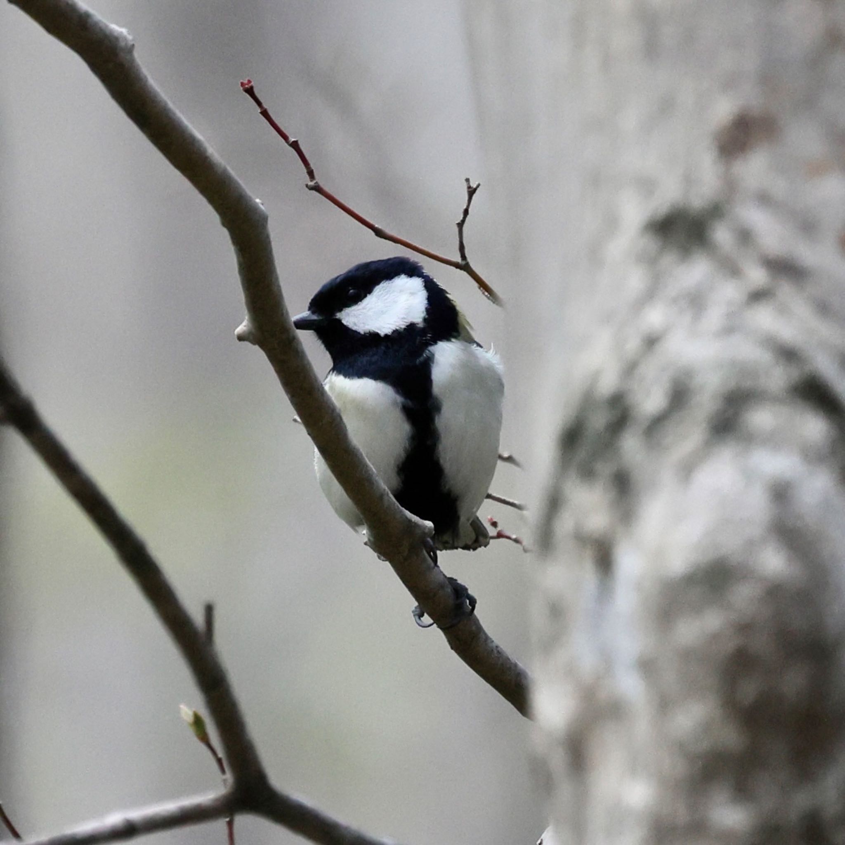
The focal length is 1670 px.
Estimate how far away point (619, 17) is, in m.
0.293
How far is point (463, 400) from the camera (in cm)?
52.1
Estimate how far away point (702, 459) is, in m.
0.278
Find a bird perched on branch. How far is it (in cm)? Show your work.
Location: (410, 395)
Edges: (364, 265), (466, 547)
Apparent size = √((466 - 364)² + (547 - 265)²) = 300 px
Physical size ≈ 9.5 cm
Distance from the camera = focal length × physical size / apparent size = 1670 × 9.5 / 300 = 52.9 cm
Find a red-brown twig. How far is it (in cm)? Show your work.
Location: (370, 224)
Edges: (241, 87), (499, 297)
Apparent size = √((499 - 241)² + (297 - 87)²) = 333 px
Physical size ≈ 9.1 cm
Distance from the camera = focal length × physical size / apparent size = 1670 × 9.1 / 333 = 45.6 cm
